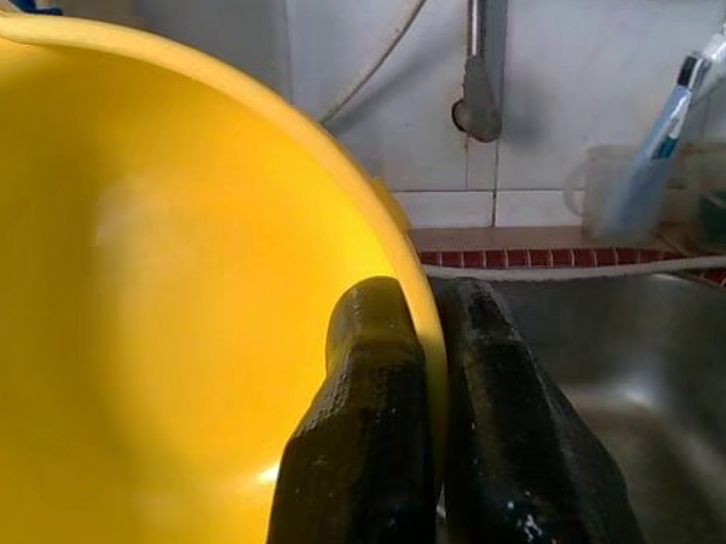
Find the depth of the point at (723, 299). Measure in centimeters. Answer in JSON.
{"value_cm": 43.7}
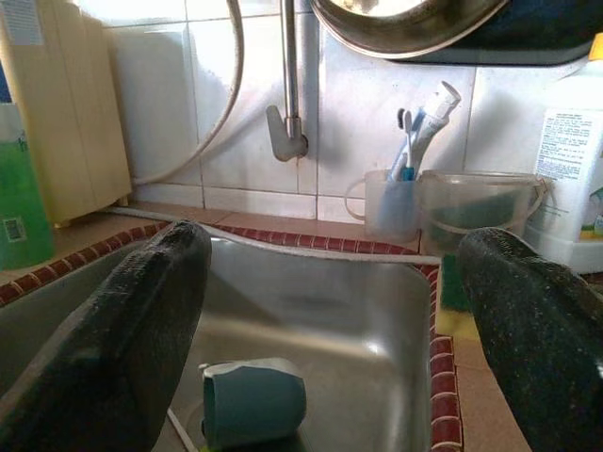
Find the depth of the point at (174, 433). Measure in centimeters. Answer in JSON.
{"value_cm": 38.6}
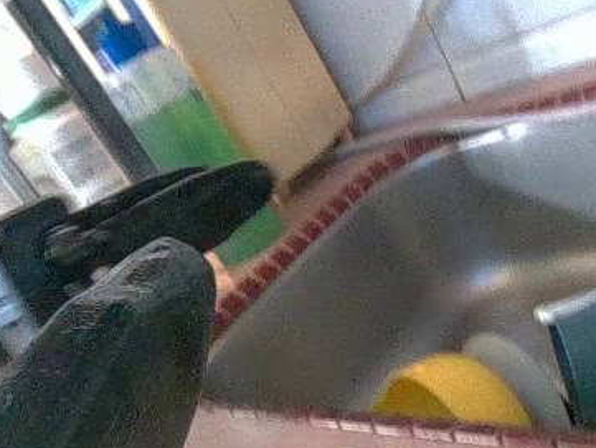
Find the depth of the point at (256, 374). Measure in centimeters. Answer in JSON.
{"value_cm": 46.0}
